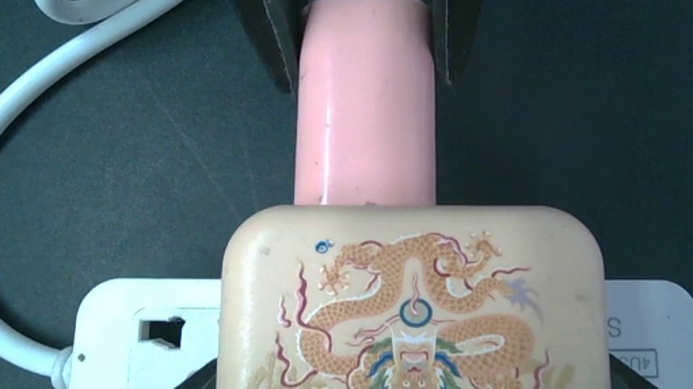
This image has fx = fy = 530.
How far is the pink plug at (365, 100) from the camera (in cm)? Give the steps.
Real span ≈ 2.6 cm
Endpoints: (299, 100), (433, 100)
Apparent span = 433 − 299 = 134 px
Distance = focal length × real span / apparent span = 530 × 2.6 / 134 = 10.3 cm
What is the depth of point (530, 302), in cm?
7.6
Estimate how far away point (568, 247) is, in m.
0.08
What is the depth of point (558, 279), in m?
0.08
